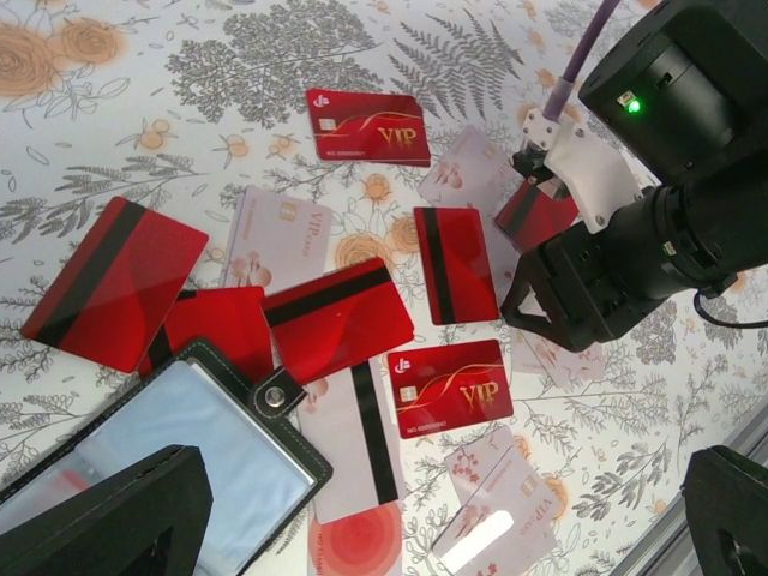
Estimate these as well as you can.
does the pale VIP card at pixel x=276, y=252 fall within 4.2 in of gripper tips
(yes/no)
no

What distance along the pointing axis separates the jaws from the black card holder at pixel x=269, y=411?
5.2 in

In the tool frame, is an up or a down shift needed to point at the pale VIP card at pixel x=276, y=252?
down

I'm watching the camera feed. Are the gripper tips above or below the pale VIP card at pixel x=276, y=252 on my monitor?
below

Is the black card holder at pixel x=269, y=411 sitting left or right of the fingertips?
left

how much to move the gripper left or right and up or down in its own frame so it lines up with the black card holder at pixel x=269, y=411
left: 3.4 in, down: 3.6 in

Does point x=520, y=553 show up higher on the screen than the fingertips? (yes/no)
no

